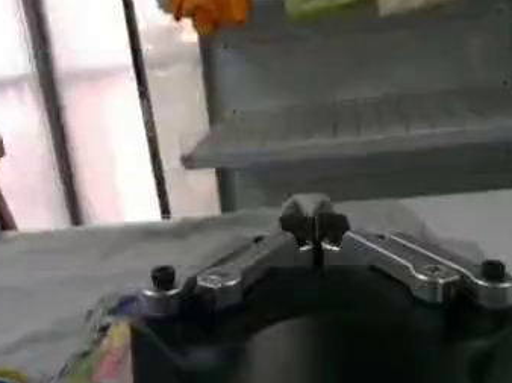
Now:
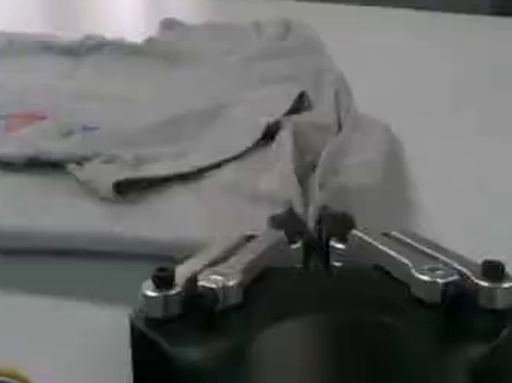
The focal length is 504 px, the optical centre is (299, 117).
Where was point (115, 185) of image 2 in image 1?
out of view
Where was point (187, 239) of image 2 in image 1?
out of view
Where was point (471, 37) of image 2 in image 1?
out of view
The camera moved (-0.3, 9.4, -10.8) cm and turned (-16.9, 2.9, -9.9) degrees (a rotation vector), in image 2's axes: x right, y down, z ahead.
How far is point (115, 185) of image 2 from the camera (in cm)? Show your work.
In image 1: out of view, so can't triangulate
Depth ≈ 28.5 cm
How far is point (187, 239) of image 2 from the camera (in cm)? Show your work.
In image 1: out of view, so can't triangulate
Depth ≈ 25.0 cm
